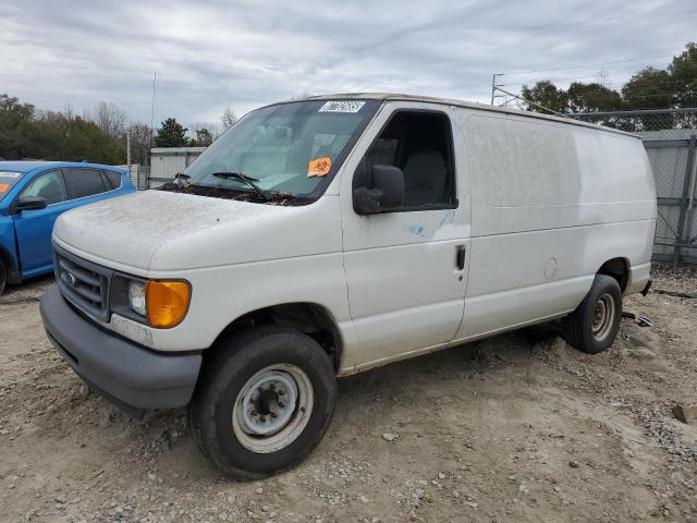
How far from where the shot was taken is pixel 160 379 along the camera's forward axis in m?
2.55

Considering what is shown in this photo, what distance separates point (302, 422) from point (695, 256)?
8.98 metres

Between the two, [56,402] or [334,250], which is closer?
[334,250]

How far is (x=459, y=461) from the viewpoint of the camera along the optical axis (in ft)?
11.0

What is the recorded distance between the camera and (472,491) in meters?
3.07

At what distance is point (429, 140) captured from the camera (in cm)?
386

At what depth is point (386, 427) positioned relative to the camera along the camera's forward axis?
371 cm

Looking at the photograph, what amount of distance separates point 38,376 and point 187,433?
1587 mm

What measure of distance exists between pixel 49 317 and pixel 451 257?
98.4 inches

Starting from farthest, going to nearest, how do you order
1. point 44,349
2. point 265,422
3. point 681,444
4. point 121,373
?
1. point 44,349
2. point 681,444
3. point 265,422
4. point 121,373

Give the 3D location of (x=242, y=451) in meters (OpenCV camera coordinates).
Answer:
(-0.56, 1.01, 2.92)

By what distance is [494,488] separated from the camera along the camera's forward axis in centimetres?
310

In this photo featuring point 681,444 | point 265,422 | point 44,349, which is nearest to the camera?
point 265,422

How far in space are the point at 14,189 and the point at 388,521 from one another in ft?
21.3

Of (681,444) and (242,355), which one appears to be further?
(681,444)

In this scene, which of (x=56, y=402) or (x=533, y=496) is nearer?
(x=533, y=496)

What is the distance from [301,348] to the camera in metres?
3.02

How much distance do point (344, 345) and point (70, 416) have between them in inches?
75.5

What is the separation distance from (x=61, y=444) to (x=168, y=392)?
1267 millimetres

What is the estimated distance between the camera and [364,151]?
10.5ft

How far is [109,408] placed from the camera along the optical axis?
3.71m

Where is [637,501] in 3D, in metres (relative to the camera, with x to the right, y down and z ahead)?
(1.60, 1.33, 3.06)

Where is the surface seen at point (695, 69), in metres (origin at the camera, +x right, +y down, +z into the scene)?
(17.54, -9.72, 27.94)
